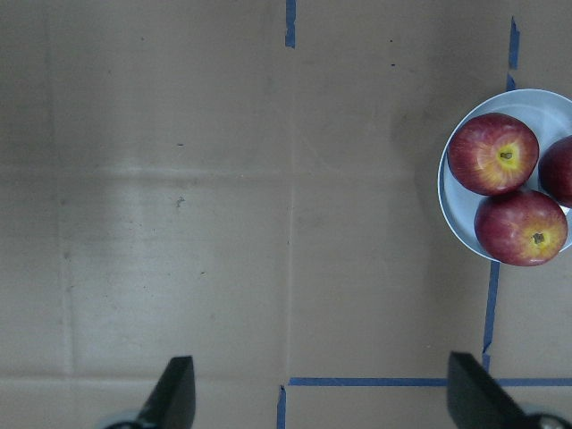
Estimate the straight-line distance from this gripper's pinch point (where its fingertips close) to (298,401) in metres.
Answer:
0.371

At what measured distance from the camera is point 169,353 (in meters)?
0.478

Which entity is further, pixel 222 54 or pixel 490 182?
pixel 222 54

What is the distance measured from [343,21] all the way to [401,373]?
1.322 feet

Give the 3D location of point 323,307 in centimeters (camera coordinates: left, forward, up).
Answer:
(-3.6, 47.6, -11.1)

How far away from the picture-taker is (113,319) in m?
0.470

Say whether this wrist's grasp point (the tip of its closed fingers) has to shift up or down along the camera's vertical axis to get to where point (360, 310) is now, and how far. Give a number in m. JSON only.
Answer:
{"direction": "down", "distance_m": 0.054}

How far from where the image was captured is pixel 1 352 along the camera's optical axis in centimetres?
47.1

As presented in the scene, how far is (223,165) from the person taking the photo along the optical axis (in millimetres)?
451

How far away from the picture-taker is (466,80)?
44.6cm

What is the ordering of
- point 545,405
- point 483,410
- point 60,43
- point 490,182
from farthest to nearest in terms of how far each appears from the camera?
point 545,405, point 60,43, point 490,182, point 483,410

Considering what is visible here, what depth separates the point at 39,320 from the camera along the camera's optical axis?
0.467m

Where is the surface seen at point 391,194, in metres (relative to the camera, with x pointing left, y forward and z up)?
(-0.111, 0.461, 0.019)

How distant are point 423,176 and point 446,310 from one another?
160 millimetres

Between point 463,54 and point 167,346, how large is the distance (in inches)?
18.18

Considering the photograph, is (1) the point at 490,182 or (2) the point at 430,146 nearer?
(1) the point at 490,182

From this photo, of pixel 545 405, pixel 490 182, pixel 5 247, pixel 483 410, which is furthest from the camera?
pixel 545 405

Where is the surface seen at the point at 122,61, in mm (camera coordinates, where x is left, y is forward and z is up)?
(177, 432, 158)

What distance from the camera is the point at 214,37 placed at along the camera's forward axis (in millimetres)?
432

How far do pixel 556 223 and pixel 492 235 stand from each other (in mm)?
58

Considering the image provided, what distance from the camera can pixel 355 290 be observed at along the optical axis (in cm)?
47.5

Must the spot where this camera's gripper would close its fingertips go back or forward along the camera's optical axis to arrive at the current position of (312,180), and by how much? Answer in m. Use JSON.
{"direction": "forward", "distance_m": 0.296}

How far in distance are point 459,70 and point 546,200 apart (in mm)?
163

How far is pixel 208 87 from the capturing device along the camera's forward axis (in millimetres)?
439

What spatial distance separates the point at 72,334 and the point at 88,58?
306 mm

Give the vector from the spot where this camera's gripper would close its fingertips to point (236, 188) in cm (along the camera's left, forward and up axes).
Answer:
(7.1, 29.5, 8.6)

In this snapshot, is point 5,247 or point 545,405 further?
point 545,405
